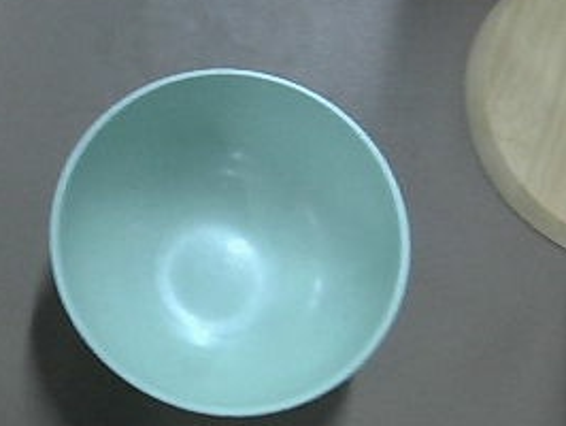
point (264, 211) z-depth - 42 centimetres
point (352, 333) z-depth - 38 centimetres
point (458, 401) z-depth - 42 centimetres
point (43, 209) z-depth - 42 centimetres
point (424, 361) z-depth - 42 centimetres
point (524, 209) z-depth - 45 centimetres
